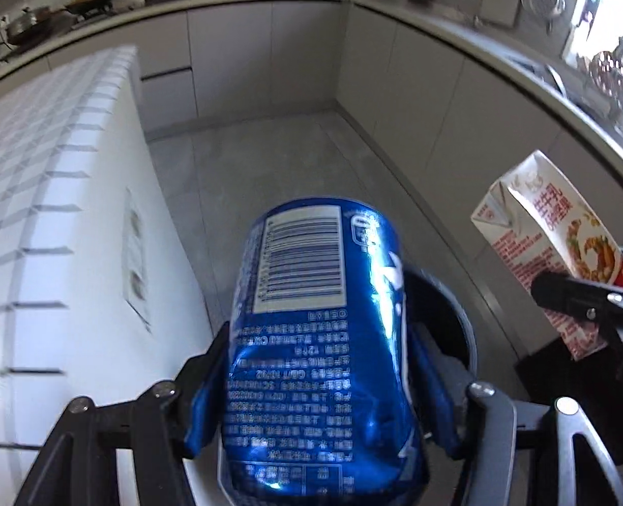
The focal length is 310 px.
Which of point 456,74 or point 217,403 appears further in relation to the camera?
point 456,74

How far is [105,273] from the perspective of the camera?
0.210m

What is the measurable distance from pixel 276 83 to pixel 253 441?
1826 millimetres

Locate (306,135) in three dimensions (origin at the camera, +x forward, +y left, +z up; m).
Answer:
(1.677, 0.032, 0.667)

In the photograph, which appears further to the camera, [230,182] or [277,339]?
[230,182]

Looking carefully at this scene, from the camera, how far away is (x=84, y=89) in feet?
0.877

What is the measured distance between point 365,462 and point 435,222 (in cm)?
135.9

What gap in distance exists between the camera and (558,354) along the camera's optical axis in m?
0.740

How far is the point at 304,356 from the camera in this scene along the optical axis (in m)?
0.079

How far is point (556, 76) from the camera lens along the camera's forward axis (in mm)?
715

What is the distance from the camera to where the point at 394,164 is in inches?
57.75

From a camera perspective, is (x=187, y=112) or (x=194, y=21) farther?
(x=187, y=112)

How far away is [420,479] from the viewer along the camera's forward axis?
0.211 ft

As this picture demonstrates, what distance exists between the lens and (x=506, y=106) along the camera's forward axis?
2.428ft

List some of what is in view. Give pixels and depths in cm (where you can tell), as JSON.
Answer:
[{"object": "white tiled island", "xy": [26, 207]}, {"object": "dented blue drink can", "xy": [321, 359], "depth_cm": 7.8}, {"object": "bin", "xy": [460, 316], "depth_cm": 35.0}, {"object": "carton", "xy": [550, 247], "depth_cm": 11.8}, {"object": "cluttered counter", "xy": [382, 54], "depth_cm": 121.6}]

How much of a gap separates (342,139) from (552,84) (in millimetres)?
1165

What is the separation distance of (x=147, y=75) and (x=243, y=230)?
0.990m

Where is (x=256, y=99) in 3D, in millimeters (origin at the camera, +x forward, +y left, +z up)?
(1622, 326, 883)
